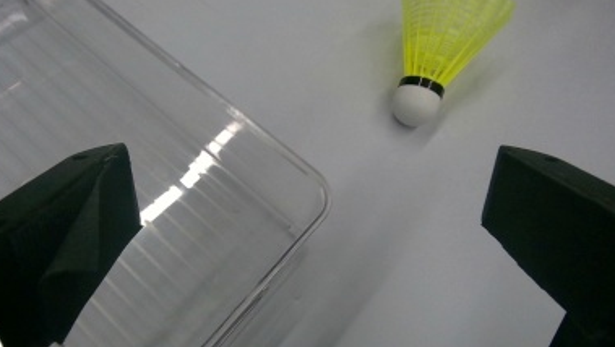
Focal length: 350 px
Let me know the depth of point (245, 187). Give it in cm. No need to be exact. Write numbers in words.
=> nineteen centimetres
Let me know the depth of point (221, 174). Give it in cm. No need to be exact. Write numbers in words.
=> nineteen centimetres
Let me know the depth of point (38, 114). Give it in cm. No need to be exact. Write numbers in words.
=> twenty centimetres
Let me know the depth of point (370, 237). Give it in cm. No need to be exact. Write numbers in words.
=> nineteen centimetres
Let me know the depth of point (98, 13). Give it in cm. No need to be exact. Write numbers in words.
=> twenty-three centimetres
